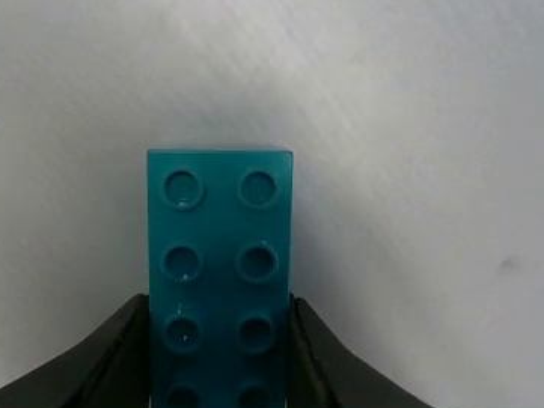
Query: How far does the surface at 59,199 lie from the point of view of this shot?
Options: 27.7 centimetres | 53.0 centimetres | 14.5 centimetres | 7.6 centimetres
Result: 14.5 centimetres
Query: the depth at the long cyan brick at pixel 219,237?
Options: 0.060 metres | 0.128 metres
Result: 0.128 metres
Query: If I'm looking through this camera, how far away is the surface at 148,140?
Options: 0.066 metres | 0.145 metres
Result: 0.145 metres
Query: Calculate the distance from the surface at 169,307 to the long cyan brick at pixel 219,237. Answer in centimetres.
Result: 1.9 centimetres
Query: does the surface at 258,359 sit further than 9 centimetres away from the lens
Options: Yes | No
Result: Yes
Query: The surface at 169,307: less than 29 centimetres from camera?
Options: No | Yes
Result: Yes
